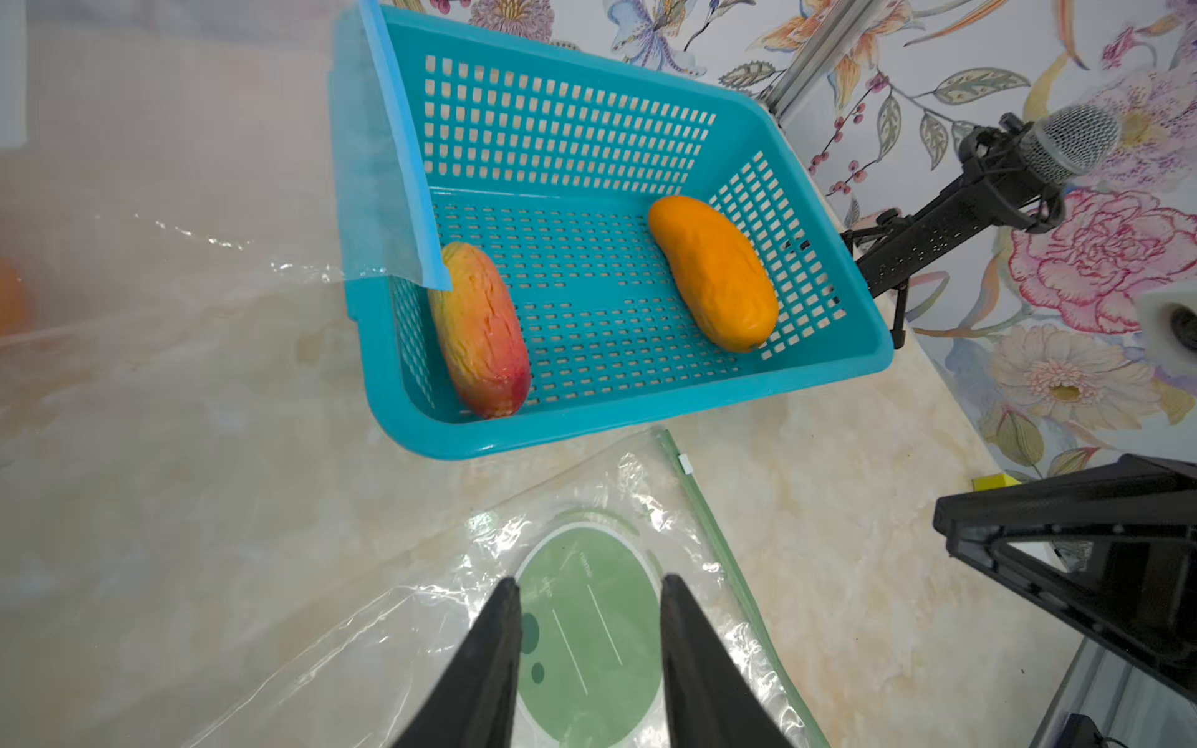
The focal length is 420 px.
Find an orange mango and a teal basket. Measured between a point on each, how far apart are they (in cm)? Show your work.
Orange mango: pixel (475, 320), depth ≈ 24.0 cm
Teal basket: pixel (546, 138), depth ≈ 33.6 cm
Offset across the image ≈ 14.9 cm
Depth offset = 33.6 - 24.0 = 9.6 cm
Distance = sqrt(offset across the image^2 + depth offset^2) = sqrt(14.9^2 + 9.6^2) = 17.7 cm
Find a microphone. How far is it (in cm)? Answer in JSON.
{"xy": [1020, 162], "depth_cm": 32.7}
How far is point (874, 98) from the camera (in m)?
0.591
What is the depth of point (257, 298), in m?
0.255
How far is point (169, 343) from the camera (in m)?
0.229
